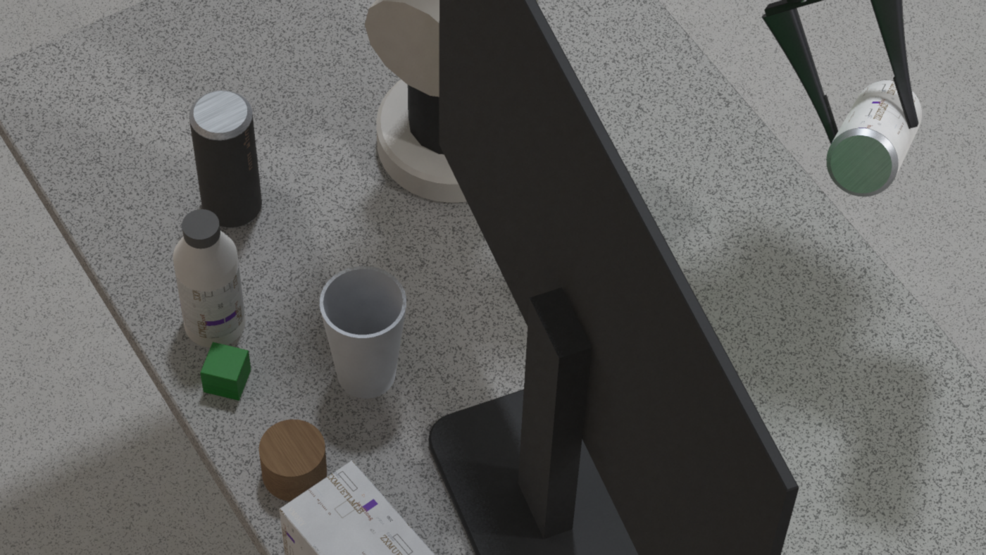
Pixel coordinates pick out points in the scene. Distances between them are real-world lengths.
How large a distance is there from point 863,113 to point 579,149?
0.998 ft

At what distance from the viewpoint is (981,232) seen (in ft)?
9.133

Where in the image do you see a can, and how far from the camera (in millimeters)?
(226, 157), 1891 millimeters

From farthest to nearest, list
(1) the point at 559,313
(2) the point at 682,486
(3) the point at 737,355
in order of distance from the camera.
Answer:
(3) the point at 737,355, (1) the point at 559,313, (2) the point at 682,486

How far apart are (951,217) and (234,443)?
124.2 centimetres

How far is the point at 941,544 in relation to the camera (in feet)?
5.960

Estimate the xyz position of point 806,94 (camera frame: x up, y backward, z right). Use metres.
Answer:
(0.236, -2.903, 0.404)

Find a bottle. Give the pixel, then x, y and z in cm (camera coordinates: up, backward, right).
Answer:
[208, 281], at (-0.3, -182.7, -23.1)

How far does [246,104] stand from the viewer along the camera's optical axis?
6.193ft

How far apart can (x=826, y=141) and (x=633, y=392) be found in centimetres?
140.0

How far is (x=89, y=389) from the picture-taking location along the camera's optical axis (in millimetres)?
2628

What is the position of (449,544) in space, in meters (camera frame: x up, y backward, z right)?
(-0.215, -1.807, -0.035)

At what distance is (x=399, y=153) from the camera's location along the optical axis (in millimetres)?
1986

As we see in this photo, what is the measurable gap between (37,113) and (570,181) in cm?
71.6

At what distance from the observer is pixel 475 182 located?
1770 millimetres

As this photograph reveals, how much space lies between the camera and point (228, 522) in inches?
99.73

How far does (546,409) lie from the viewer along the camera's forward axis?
1658 mm

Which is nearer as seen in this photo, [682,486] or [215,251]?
[682,486]
